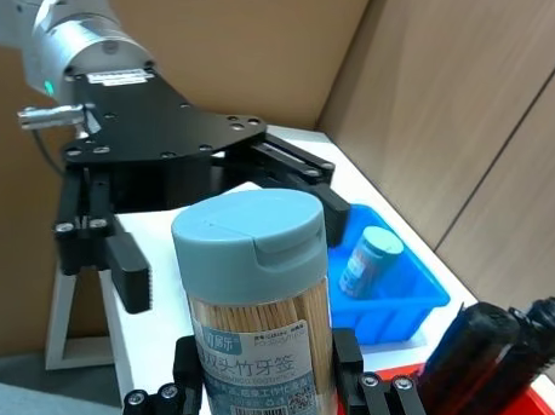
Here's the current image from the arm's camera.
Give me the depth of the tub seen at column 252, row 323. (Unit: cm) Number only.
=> 12.7
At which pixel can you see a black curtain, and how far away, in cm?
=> not in view
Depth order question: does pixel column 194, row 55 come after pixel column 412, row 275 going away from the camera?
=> yep
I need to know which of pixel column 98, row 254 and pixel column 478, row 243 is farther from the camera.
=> pixel column 478, row 243
